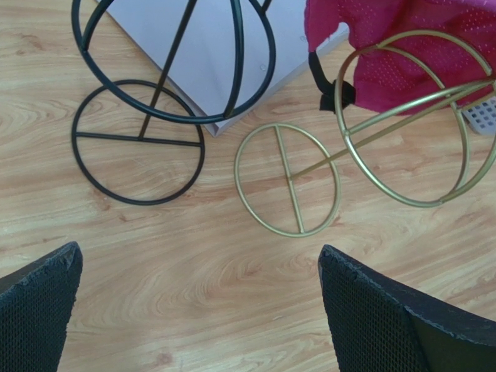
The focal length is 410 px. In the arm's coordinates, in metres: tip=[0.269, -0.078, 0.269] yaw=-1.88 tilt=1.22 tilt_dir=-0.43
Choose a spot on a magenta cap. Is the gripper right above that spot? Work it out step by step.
Magenta cap: pixel (454, 18)
Going straight down, the gripper lands at: (109, 305)
Error right in the picture: about 0.177 m
Error up in the picture: about 0.172 m
Picture right, in the arm's axes = (cos(yaw), sin(yaw)) = (cos(-1.88), sin(-1.88)) = (-0.304, -0.953)
Picture up, in the arm's axes = (-sin(yaw), cos(yaw)) = (0.953, -0.304)
Move = error right * picture right + error up * picture up = 0.177 * (-0.304, -0.953) + 0.172 * (0.953, -0.304) = (0.110, -0.221) m
Goal = tip + move = (0.269, -0.078) + (0.110, -0.221) = (0.379, -0.299) m
Distance to move = sqrt(0.110^2 + (-0.221)^2) = 0.247 m
Lined up (within 0.02 m)? 0.247 >= 0.02, so no
